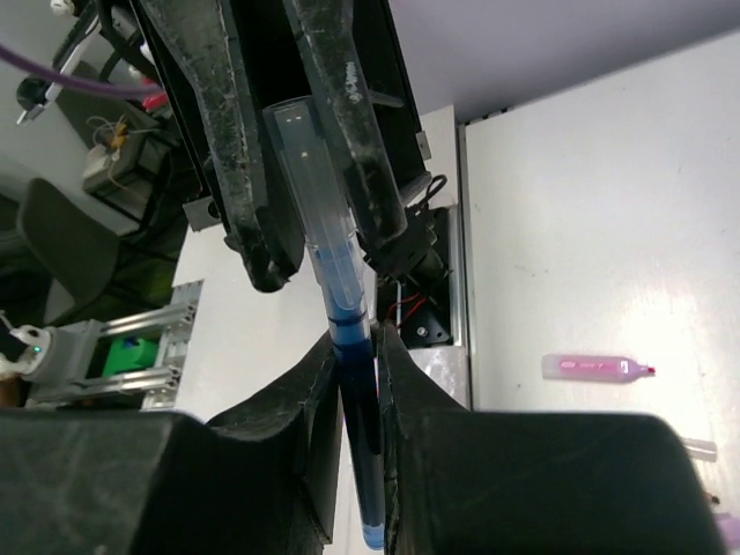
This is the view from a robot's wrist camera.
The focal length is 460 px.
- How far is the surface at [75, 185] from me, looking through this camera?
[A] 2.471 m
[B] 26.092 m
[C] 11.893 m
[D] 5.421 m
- A
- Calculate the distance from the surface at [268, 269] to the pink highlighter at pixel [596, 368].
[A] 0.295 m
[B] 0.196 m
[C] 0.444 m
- C
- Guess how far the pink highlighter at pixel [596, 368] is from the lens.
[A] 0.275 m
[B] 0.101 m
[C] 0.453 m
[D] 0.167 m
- C
